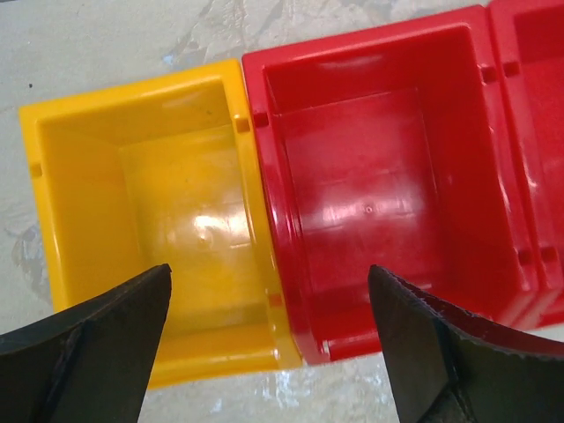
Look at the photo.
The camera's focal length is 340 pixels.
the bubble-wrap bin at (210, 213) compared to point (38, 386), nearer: not found
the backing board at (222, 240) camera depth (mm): not in the image
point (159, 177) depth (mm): 251
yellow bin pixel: (80, 221)
